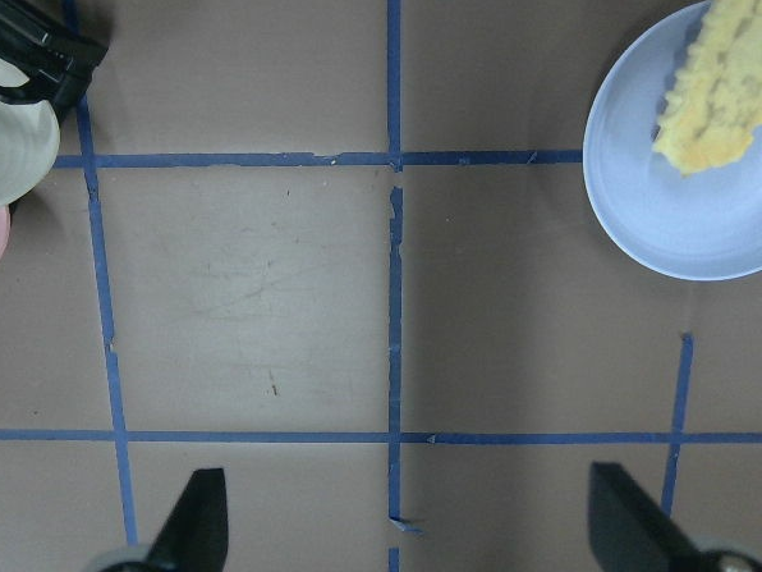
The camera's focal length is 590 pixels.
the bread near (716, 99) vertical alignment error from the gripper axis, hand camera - up: 6 inches
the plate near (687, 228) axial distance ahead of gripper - 12 inches
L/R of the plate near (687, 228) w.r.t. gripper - right
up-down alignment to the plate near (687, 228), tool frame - up: 2 inches
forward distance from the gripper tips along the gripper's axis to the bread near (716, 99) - 11 inches
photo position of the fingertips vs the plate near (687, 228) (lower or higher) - lower
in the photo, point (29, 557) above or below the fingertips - below
